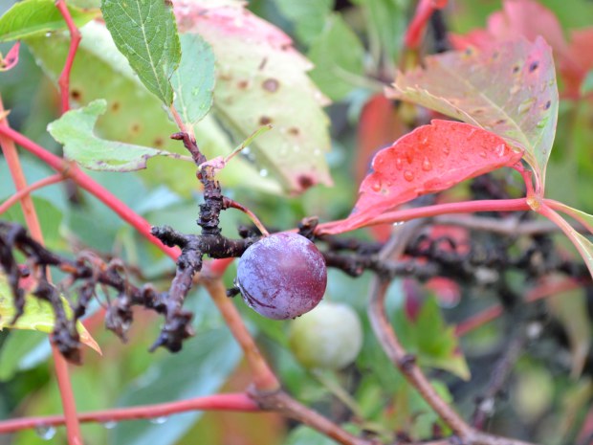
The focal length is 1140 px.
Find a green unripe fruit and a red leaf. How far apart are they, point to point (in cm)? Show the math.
Green unripe fruit: pixel (327, 337), depth ≈ 37.0 cm
Red leaf: pixel (427, 166), depth ≈ 25.1 cm
Offset in the image plane ≈ 5.3 cm
Depth offset = 37.0 - 25.1 = 11.9 cm
Straight-line distance = √(offset in the image plane² + depth offset²) = √(5.3² + 11.9²) = 13.0 cm
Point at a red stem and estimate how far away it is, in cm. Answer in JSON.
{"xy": [428, 213], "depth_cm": 24.7}
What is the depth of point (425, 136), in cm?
25.1
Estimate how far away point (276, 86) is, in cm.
32.6
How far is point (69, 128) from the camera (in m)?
0.257
